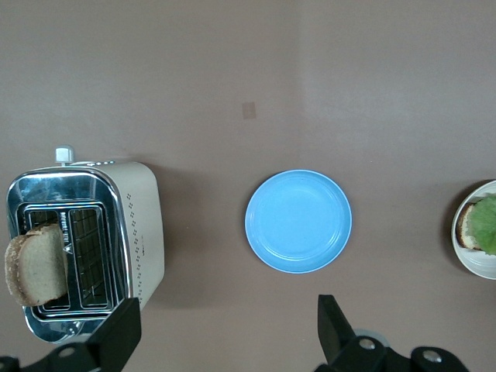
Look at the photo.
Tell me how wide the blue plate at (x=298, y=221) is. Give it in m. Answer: 0.201
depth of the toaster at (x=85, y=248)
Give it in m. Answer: 0.417
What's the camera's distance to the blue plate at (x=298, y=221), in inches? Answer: 22.6
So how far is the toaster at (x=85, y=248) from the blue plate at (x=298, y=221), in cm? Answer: 35.9
